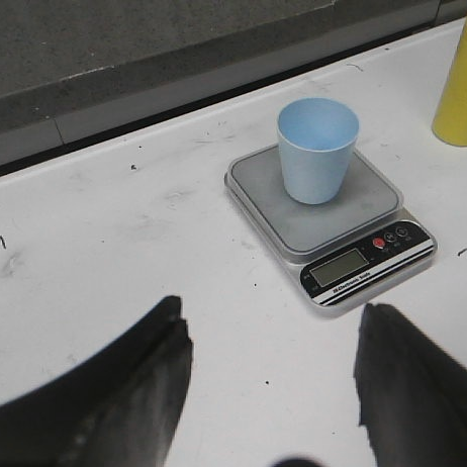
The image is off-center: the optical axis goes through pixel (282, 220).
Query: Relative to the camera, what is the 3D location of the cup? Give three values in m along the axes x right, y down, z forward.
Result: [0.033, -0.091, 0.484]
